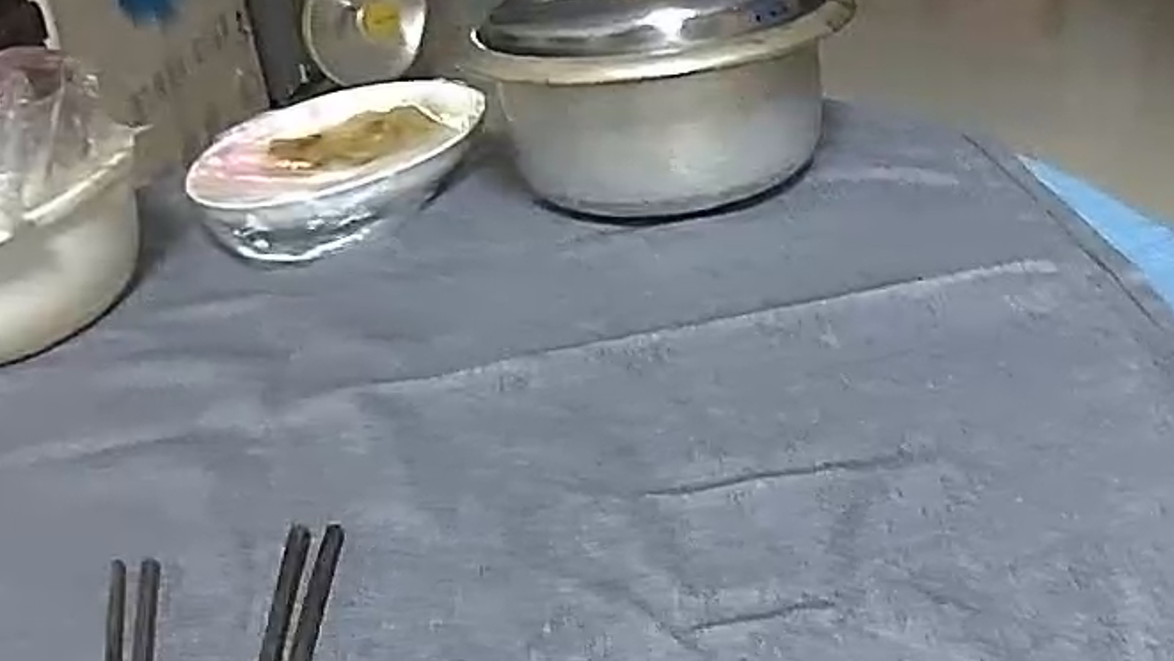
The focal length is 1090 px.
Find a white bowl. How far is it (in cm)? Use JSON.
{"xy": [11, 297], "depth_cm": 50.3}
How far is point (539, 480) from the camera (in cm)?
40.6
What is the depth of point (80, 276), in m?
0.534
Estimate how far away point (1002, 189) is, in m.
0.581
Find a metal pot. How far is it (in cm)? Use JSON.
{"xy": [654, 80], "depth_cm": 52.1}
